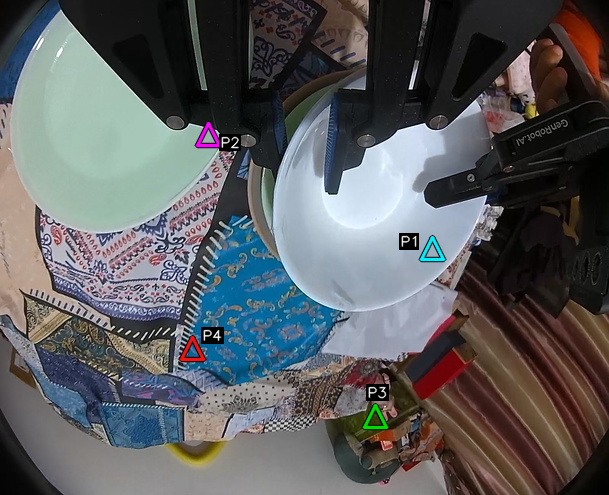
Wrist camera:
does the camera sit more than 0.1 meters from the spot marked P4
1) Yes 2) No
1) Yes
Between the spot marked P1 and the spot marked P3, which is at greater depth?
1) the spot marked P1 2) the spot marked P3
2) the spot marked P3
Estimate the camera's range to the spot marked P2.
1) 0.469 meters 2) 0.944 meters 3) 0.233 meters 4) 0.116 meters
4) 0.116 meters
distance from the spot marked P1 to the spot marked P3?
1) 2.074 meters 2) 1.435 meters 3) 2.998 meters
2) 1.435 meters
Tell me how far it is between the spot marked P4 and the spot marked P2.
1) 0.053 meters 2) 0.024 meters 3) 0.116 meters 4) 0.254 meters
4) 0.254 meters
